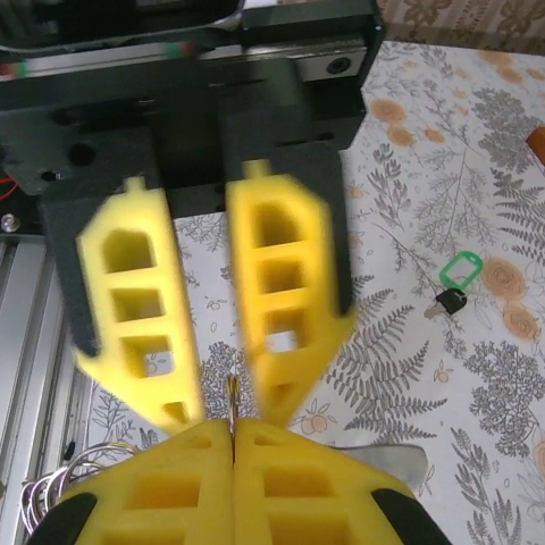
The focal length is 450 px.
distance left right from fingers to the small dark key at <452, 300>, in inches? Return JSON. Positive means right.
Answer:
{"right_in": 6.9}
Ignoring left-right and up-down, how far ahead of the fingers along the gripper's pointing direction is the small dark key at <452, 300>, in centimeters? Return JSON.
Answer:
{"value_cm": 23.0}
